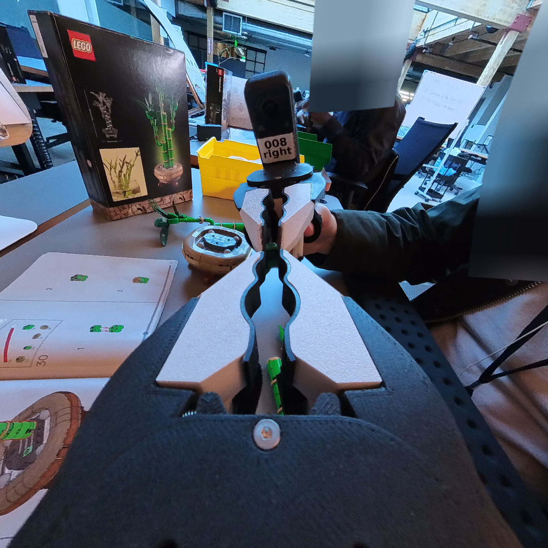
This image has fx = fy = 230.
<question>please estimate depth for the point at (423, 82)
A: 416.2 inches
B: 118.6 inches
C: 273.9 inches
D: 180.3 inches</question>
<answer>B</answer>
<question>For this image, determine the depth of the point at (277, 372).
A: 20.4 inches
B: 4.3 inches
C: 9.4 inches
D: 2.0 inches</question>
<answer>C</answer>
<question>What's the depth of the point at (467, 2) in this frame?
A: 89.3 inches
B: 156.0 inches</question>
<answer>B</answer>
